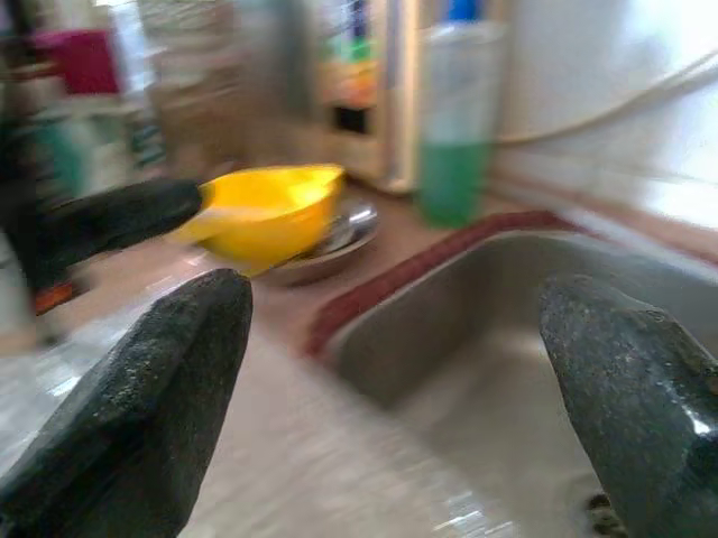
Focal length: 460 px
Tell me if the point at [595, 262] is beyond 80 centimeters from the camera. No.
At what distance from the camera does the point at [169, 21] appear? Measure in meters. Approx. 0.429 meters.
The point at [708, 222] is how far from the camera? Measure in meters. Approx. 0.426 meters.
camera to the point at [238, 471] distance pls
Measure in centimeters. Approx. 18.7 centimeters.
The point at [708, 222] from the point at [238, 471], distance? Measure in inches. Approx. 18.5 inches.
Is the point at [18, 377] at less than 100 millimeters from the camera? No.
